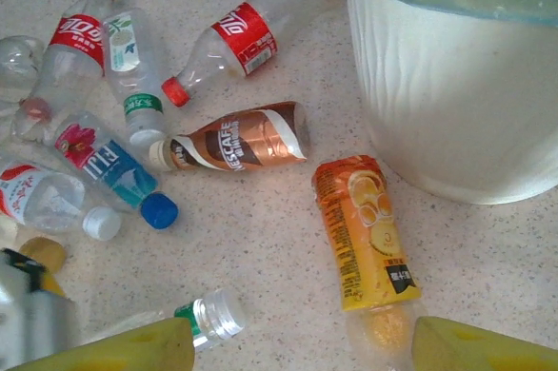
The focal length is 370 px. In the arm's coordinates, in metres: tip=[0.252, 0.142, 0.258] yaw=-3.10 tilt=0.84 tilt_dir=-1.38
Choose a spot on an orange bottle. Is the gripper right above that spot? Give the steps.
Orange bottle: pixel (364, 231)
Spot straight below the gripper: (347, 339)
Gap right in the image ≈ 0.019 m
Gap up in the image ≈ 0.077 m
Image right, in the arm's axes = (cos(yaw), sin(yaw)) = (cos(-3.10), sin(-3.10)) = (-0.999, -0.042)
Image up, in the arm's axes = (-sin(yaw), cos(yaw)) = (0.042, -0.999)
Move = gap right × image right + gap up × image up = 0.019 × (-0.999, -0.042) + 0.077 × (0.042, -0.999) = (-0.016, -0.078) m
Target = tip + move = (0.252, 0.142) + (-0.016, -0.078) = (0.236, 0.064) m
Distance to move = √((-0.016)² + (-0.078)²) = 0.080 m
Lined up (within 0.02 m)? 0.080 ≥ 0.02, so no
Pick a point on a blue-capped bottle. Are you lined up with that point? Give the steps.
Blue-capped bottle: pixel (105, 162)
Spot straight below the gripper: (347, 339)
Gap right in the image ≈ -0.220 m
Gap up in the image ≈ 0.161 m
Image right, in the arm's axes = (cos(yaw), sin(yaw)) = (cos(-3.10), sin(-3.10)) = (-0.999, -0.042)
Image up, in the arm's axes = (-sin(yaw), cos(yaw)) = (0.042, -0.999)
Move = gap right × image right + gap up × image up = -0.220 × (-0.999, -0.042) + 0.161 × (0.042, -0.999) = (0.227, -0.152) m
Target = tip + move = (0.252, 0.142) + (0.227, -0.152) = (0.479, -0.010) m
Distance to move = √(0.227² + (-0.152)²) = 0.273 m
Lined up (within 0.02 m)? 0.273 ≥ 0.02, so no
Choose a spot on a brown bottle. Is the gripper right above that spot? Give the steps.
Brown bottle: pixel (243, 136)
Spot straight below the gripper: (347, 339)
Gap right in the image ≈ -0.082 m
Gap up in the image ≈ 0.173 m
Image right, in the arm's axes = (cos(yaw), sin(yaw)) = (cos(-3.10), sin(-3.10)) = (-0.999, -0.042)
Image up, in the arm's axes = (-sin(yaw), cos(yaw)) = (0.042, -0.999)
Move = gap right × image right + gap up × image up = -0.082 × (-0.999, -0.042) + 0.173 × (0.042, -0.999) = (0.089, -0.169) m
Target = tip + move = (0.252, 0.142) + (0.089, -0.169) = (0.341, -0.027) m
Distance to move = √(0.089² + (-0.169)²) = 0.191 m
Lined up (within 0.02 m)? 0.191 ≥ 0.02, so no
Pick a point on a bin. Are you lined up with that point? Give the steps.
Bin: pixel (466, 99)
Spot straight below the gripper: (347, 339)
Gap right in the image ≈ 0.073 m
Gap up in the image ≈ 0.109 m
Image right, in the arm's axes = (cos(yaw), sin(yaw)) = (cos(-3.10), sin(-3.10)) = (-0.999, -0.042)
Image up, in the arm's axes = (-sin(yaw), cos(yaw)) = (0.042, -0.999)
Move = gap right × image right + gap up × image up = 0.073 × (-0.999, -0.042) + 0.109 × (0.042, -0.999) = (-0.068, -0.112) m
Target = tip + move = (0.252, 0.142) + (-0.068, -0.112) = (0.184, 0.030) m
Distance to move = √((-0.068)² + (-0.112)²) = 0.131 m
Lined up (within 0.02 m)? 0.131 ≥ 0.02, so no
